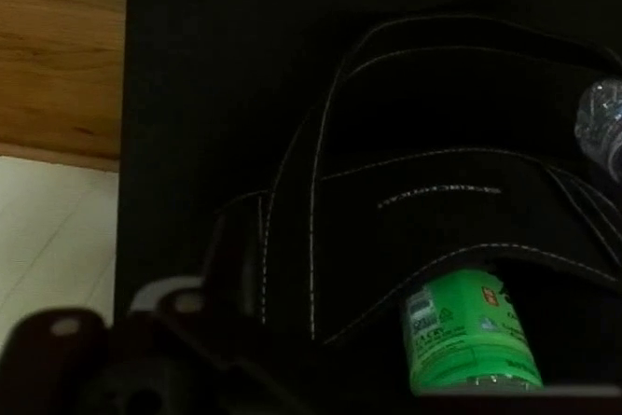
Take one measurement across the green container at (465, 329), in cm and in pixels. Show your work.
Physical span ≈ 6.4 cm
Edges: (404, 341), (521, 326)
Apparent span = √((521 − 404)² + (341 − 326)²) = 118 px
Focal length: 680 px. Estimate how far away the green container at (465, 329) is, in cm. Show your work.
Depth = focal length × physical span ÷ apparent span = 680 × 6.4 ÷ 118 = 36.9 cm
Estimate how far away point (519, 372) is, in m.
0.337
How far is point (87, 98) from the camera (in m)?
1.061
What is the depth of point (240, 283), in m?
0.128
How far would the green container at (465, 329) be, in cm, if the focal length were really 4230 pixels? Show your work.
Depth = focal length × physical span ÷ apparent span = 4230 × 6.4 ÷ 118 = 229.4 cm
